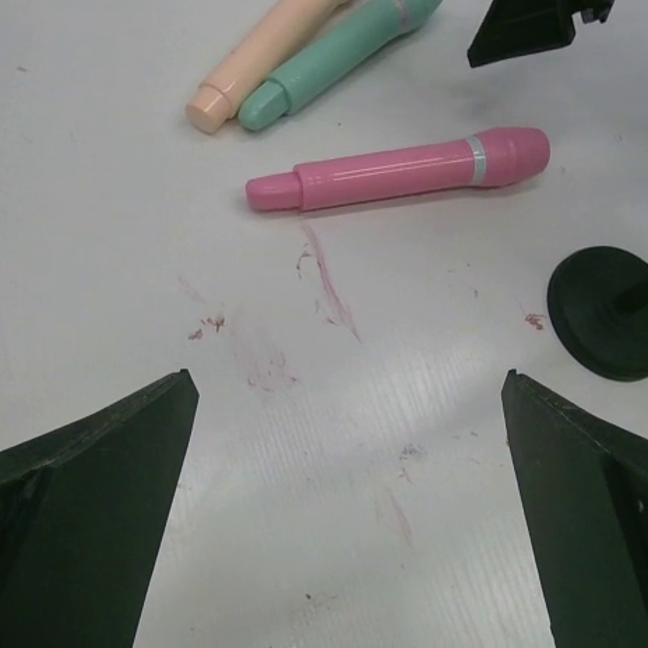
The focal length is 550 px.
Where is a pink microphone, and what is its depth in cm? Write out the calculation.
Pixel: (496, 158)
Edges: (249, 202), (549, 148)
Size in pixels = √((549 − 249)² + (202 − 148)²) = 305 px
Physical size ≈ 23.6 cm
Depth = focal length × physical size ÷ size in pixels = 550 × 23.6 ÷ 305 = 42.6 cm
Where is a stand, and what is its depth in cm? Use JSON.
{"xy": [613, 312], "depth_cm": 41.2}
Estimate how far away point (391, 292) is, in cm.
38.9
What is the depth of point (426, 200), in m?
0.43
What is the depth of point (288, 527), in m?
0.32
